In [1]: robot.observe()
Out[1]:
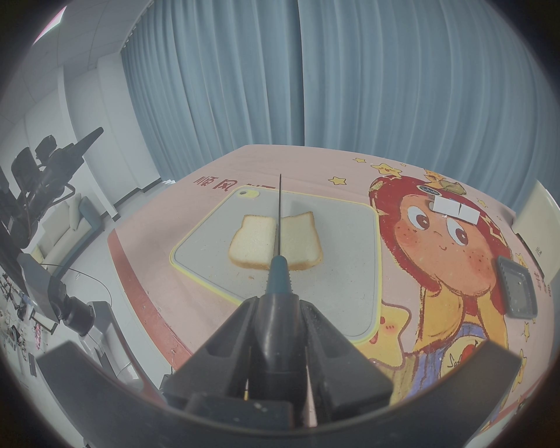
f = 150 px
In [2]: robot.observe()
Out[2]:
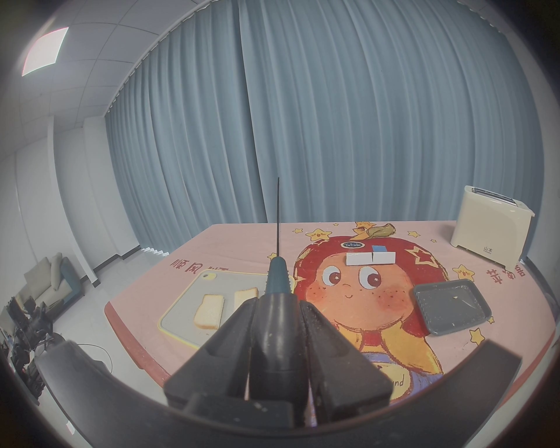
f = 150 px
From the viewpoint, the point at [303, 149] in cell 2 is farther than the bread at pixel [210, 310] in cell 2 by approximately 0.712 m.
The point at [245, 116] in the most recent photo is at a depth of 0.919 m.
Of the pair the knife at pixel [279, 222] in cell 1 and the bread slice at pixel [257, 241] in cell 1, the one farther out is the knife.
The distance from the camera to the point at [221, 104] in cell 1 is 1.031 m.
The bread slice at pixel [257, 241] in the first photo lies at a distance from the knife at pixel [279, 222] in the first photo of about 0.045 m.
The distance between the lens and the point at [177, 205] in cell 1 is 0.286 m.
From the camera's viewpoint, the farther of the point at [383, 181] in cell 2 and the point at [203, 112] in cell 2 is the point at [203, 112] in cell 2.
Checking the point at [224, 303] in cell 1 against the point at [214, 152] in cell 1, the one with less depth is the point at [224, 303] in cell 1.
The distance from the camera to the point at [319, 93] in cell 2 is 0.737 m.
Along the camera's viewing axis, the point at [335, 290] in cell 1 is 0.134 m out.
